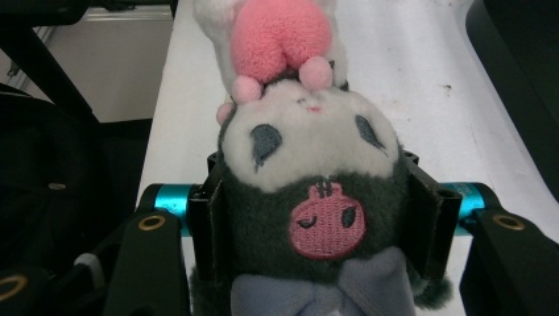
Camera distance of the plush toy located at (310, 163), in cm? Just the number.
7.0
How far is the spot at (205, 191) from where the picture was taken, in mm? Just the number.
77
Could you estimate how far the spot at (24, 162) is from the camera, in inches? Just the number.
11.7
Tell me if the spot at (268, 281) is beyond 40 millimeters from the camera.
yes
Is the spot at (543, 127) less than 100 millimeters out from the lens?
no
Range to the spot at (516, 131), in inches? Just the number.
8.9
